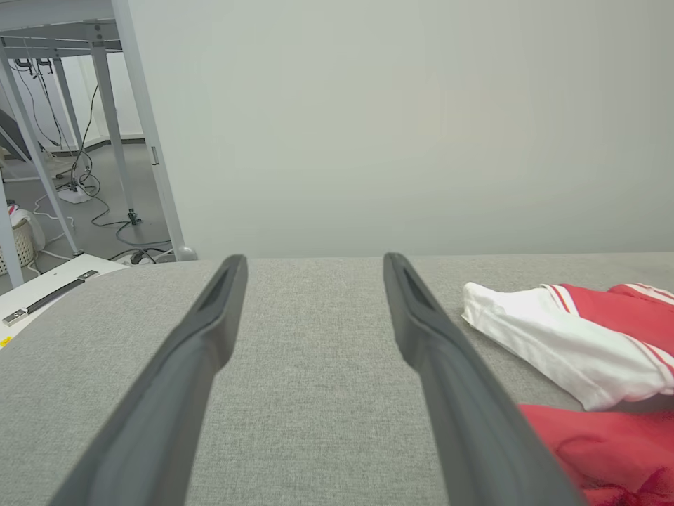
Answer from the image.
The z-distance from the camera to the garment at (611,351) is 22.9 centimetres.
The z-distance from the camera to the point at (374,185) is 57.6 centimetres.
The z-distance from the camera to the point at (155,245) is 111.5 centimetres.
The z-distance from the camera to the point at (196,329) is 7.7 centimetres.
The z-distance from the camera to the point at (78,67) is 198.9 centimetres.
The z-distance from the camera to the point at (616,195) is 57.6 centimetres.
